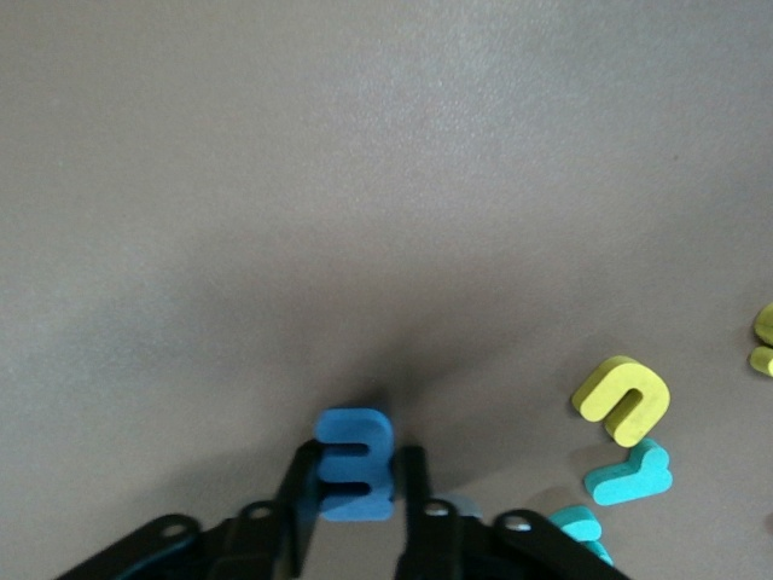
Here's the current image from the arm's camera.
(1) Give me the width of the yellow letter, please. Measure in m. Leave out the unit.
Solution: 0.025
